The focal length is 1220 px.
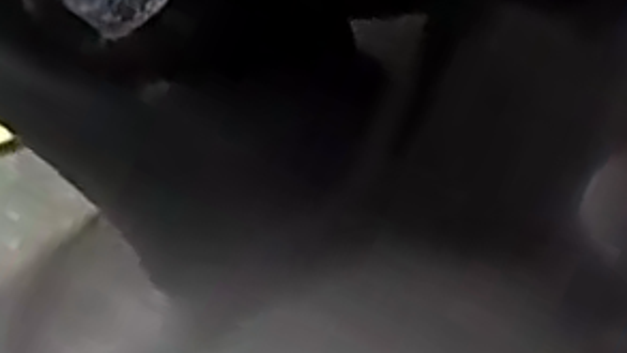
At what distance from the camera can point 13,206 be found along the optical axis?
0.679 metres

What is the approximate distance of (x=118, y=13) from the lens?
10.92 inches

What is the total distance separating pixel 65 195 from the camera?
0.677 m

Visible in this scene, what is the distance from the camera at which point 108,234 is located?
634 mm

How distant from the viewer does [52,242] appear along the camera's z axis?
2.145 feet

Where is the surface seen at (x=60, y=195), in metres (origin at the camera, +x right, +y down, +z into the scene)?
(-0.143, 0.011, 0.681)

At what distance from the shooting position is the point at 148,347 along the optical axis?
59.4cm

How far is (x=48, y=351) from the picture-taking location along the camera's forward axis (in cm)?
59.9

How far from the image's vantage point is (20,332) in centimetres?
60.9

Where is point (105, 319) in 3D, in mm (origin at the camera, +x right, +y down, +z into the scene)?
(-104, 72, 603)

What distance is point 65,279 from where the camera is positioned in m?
0.624

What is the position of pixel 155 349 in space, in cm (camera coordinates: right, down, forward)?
(-7.8, 8.5, 59.3)
